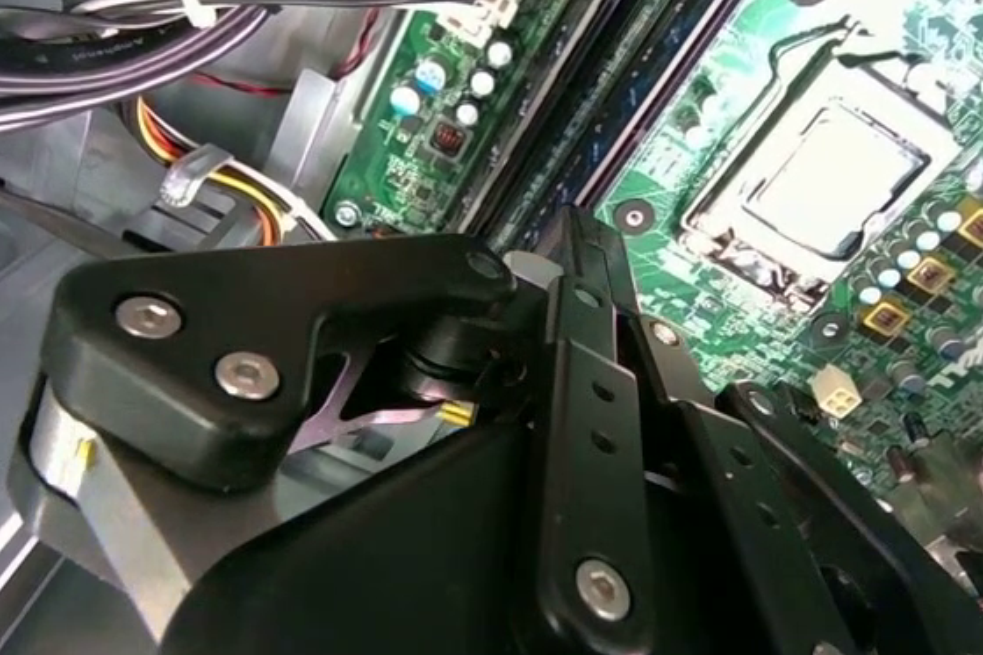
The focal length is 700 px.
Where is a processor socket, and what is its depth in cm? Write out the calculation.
Pixel: (839, 144)
Endpoints: (756, 285), (896, 54)
Apparent span = √((896 − 756)² + (285 − 54)²) = 270 px
Physical span ≈ 7.3 cm
Distance = focal length × physical span / apparent span = 700 × 7.3 / 270 = 18.9 cm
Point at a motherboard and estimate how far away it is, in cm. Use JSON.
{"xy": [852, 201], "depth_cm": 19.1}
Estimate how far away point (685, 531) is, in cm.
8.6
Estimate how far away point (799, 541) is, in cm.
8.1
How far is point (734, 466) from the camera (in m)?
0.09
